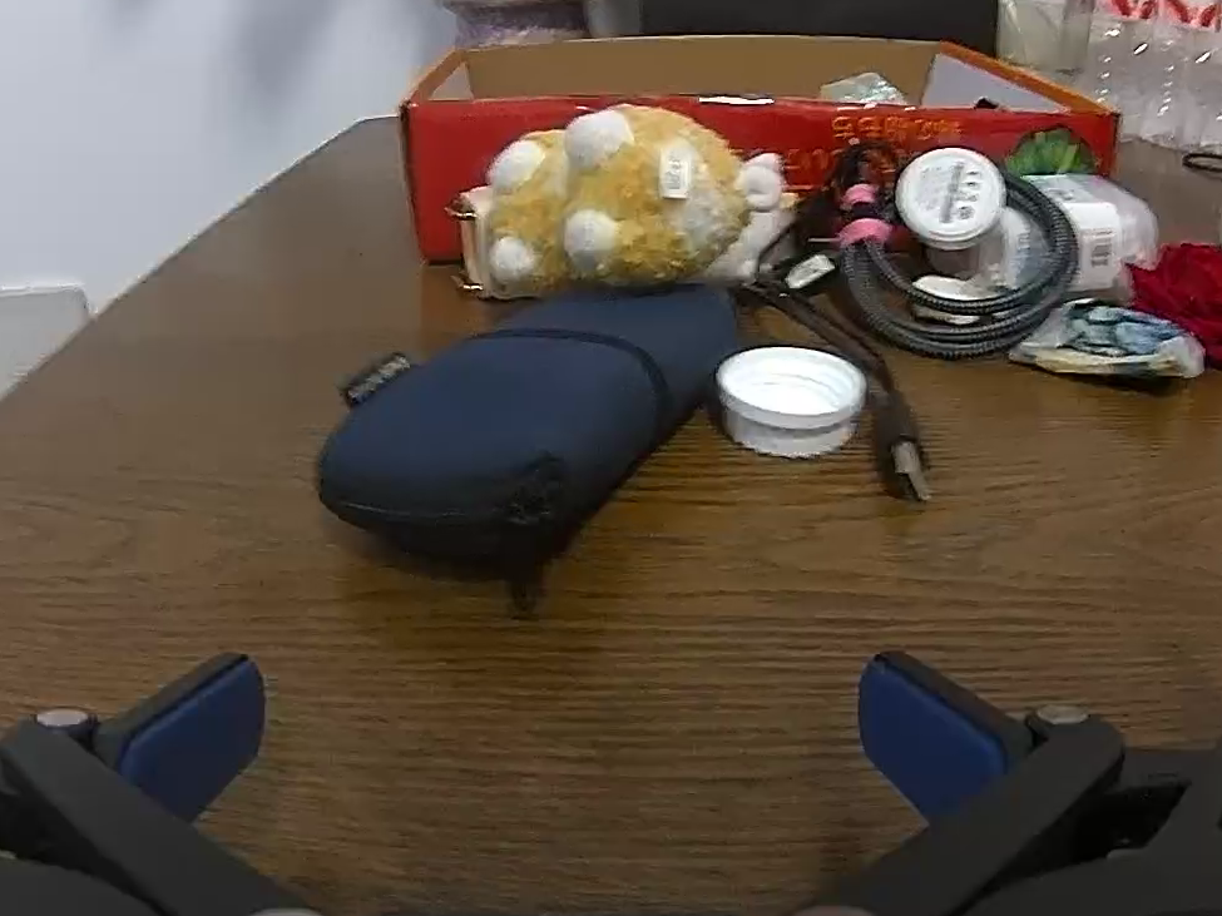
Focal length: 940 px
<question>Now determine: the red cardboard box or the plush toy near (x=658, y=199), which is farther from the camera?</question>
<answer>the red cardboard box</answer>
